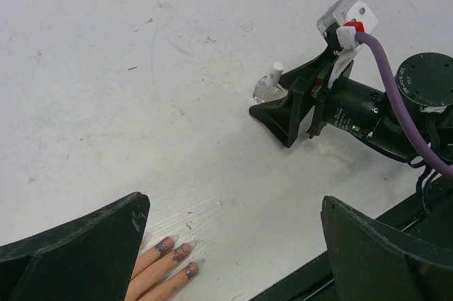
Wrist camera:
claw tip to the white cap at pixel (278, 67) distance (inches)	11
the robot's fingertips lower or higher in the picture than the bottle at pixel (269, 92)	lower
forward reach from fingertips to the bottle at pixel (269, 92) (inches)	10
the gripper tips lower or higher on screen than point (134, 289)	higher
